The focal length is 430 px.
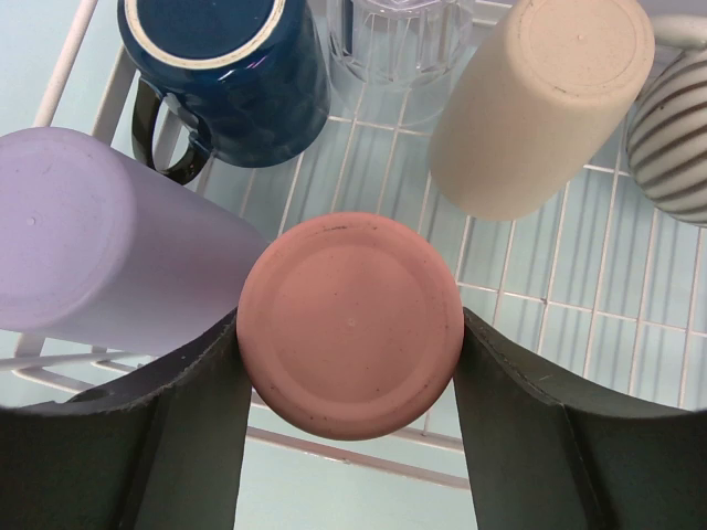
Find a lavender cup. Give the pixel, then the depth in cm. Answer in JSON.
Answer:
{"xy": [101, 244], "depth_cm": 11.7}

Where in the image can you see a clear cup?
(398, 38)

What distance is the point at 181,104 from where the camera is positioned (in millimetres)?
194

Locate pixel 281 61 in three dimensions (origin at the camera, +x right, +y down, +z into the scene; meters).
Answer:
(-0.033, -0.089, 0.185)

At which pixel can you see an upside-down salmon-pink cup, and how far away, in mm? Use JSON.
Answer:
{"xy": [350, 277], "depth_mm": 116}

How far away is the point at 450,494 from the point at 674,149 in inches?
8.91

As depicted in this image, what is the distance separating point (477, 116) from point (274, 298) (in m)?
0.120

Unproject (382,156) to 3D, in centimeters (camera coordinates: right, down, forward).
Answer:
(1.7, -7.7, 30.0)

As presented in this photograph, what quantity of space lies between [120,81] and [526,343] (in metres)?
0.273

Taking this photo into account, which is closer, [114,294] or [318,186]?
[114,294]

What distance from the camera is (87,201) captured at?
0.119 m

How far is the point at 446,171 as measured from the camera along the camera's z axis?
0.230 meters

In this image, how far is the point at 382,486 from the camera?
0.878 ft

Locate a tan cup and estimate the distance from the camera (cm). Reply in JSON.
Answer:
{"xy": [541, 99], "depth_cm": 15.0}

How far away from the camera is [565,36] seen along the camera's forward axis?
15.0 centimetres

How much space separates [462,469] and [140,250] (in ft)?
0.765

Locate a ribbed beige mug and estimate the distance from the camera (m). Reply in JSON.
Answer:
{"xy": [674, 137], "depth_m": 0.200}

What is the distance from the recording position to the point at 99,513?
2.39 inches

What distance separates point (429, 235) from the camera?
29.1 centimetres

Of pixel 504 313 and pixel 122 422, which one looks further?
pixel 504 313

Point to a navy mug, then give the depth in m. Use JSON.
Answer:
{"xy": [222, 66], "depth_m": 0.176}

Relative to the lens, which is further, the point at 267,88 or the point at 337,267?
the point at 267,88

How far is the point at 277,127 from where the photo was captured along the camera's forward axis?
8.83 inches
